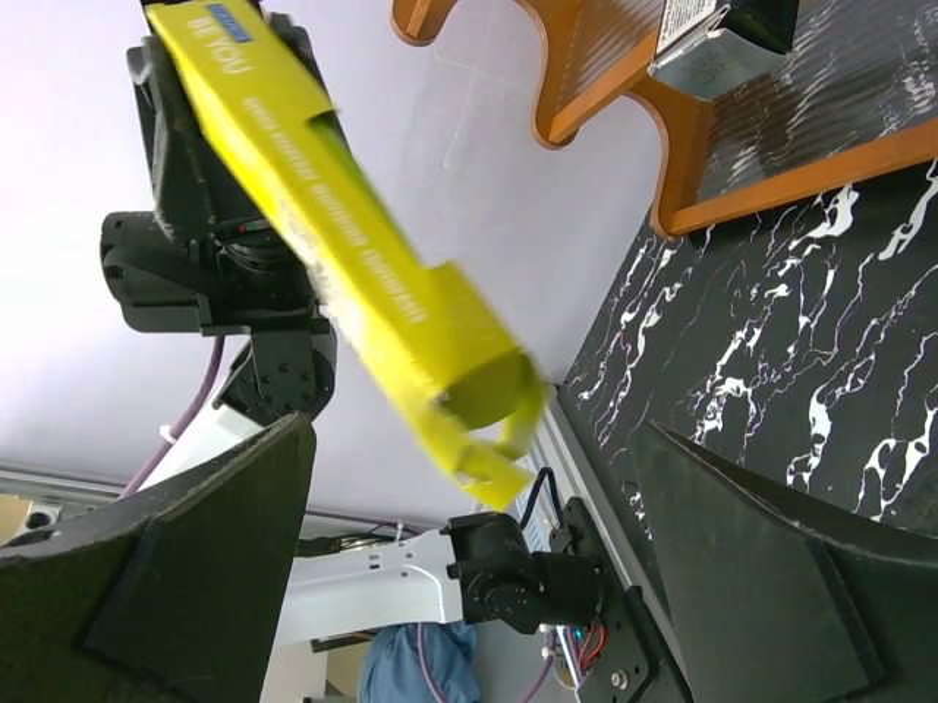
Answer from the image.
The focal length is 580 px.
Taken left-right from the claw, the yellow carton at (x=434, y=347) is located 0.7 cm left.
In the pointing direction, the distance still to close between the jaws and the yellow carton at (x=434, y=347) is 0.5 cm.
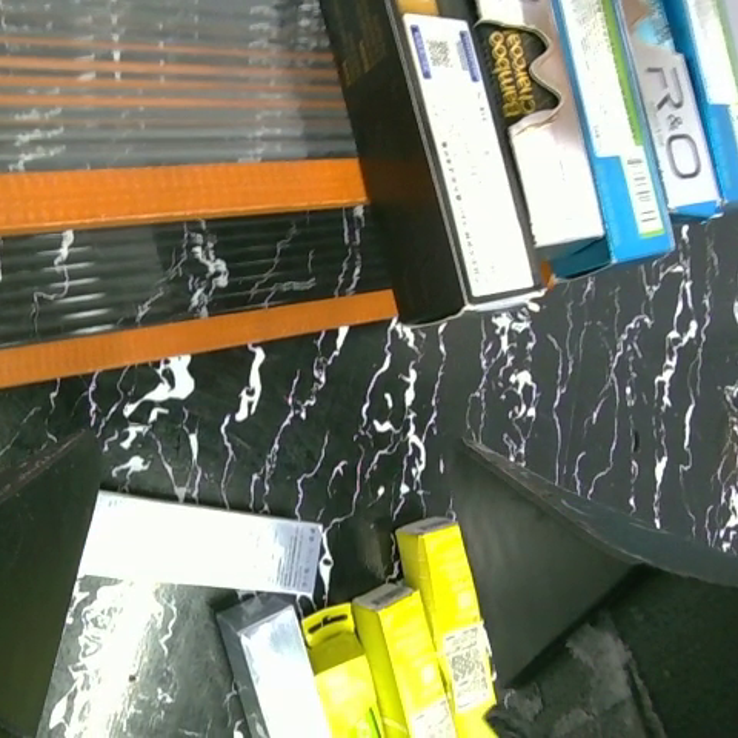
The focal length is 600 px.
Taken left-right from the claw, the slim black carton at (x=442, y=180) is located 6.4 cm right.
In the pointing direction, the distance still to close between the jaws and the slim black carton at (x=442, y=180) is 13.4 cm.
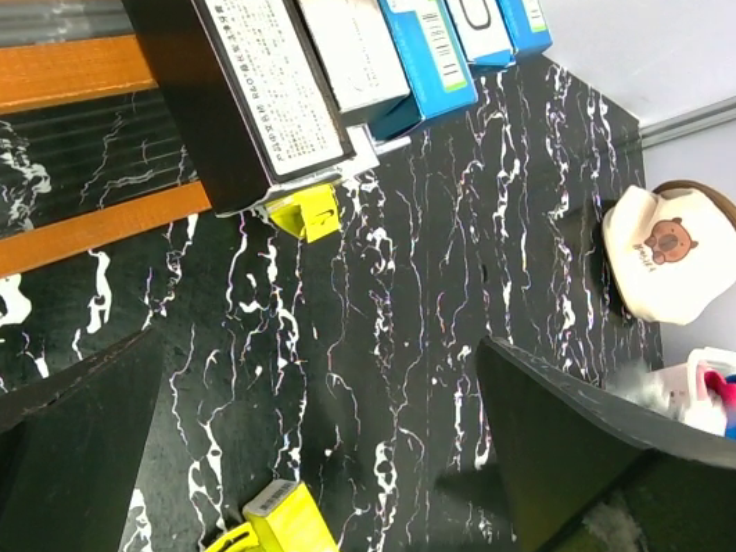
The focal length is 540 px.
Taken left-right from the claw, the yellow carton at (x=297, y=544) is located 2.0 cm left.
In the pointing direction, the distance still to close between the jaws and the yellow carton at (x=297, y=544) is 1.7 cm.
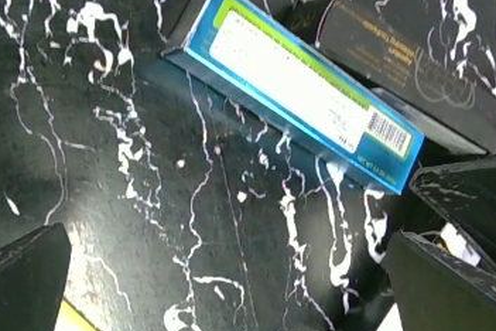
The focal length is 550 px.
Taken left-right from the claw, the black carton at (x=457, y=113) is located 15.8 cm right.
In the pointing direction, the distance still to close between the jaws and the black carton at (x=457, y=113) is 20.7 cm.
